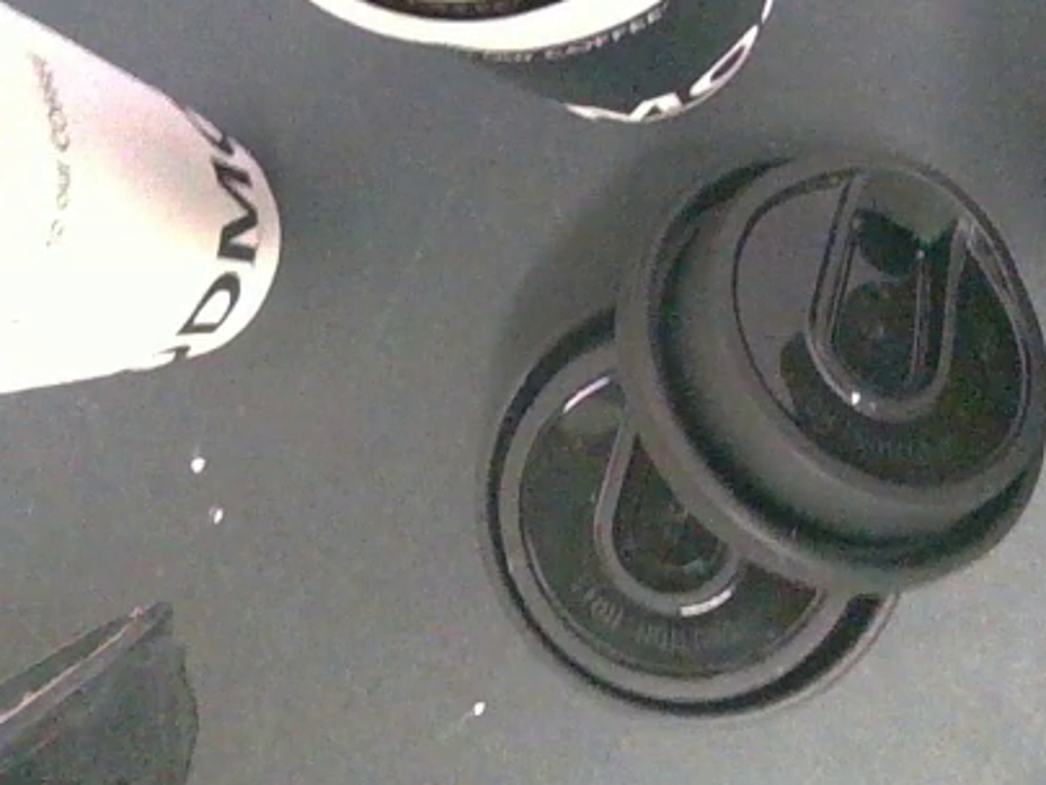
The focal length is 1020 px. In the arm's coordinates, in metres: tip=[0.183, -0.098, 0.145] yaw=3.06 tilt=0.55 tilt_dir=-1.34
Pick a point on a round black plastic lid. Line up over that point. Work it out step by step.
Round black plastic lid: pixel (628, 584)
Where the gripper would land: (711, 539)
Error right in the image ≈ -0.017 m
Error up in the image ≈ -0.011 m
Image right, in the arm's axes = (cos(yaw), sin(yaw)) = (cos(3.06), sin(3.06)) = (-0.997, 0.082)
Image up, in the arm's axes = (-sin(yaw), cos(yaw)) = (-0.082, -0.997)
Move = error right * image right + error up * image up = -0.017 * (-0.997, 0.082) + (-0.011) * (-0.082, -0.997) = (0.018, 0.010) m
Goal = tip + move = (0.183, -0.098) + (0.018, 0.010) = (0.201, -0.088) m
Distance to move = sqrt(0.018^2 + 0.010^2) = 0.021 m
Already lined up (within 0.02 m)? 0.021 >= 0.02, so no
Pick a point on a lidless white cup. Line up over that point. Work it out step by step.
Lidless white cup: pixel (37, 223)
Where the gripper would land: (711, 539)
Error right in the image ≈ -0.107 m
Error up in the image ≈ 0.053 m
Image right, in the arm's axes = (cos(yaw), sin(yaw)) = (cos(3.06), sin(3.06)) = (-0.997, 0.082)
Image up, in the arm's axes = (-sin(yaw), cos(yaw)) = (-0.082, -0.997)
Move = error right * image right + error up * image up = -0.107 * (-0.997, 0.082) + 0.053 * (-0.082, -0.997) = (0.102, -0.062) m
Goal = tip + move = (0.183, -0.098) + (0.102, -0.062) = (0.285, -0.160) m
Distance to move = sqrt(0.102^2 + (-0.062)^2) = 0.119 m
Already lined up (within 0.02 m)? 0.119 >= 0.02, so no
